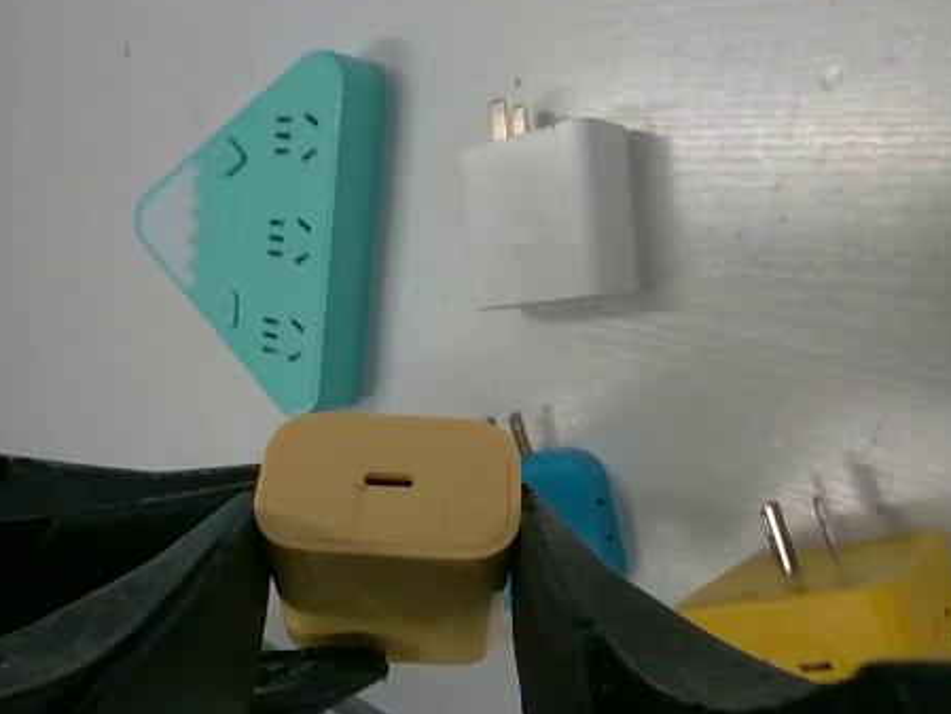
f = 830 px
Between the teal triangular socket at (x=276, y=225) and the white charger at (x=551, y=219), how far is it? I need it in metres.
0.135
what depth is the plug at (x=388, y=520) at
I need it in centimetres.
13.0
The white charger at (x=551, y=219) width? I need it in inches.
2.2
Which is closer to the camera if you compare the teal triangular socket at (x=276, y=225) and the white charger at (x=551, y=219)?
white charger
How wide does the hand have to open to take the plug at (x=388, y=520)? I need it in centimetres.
3.9
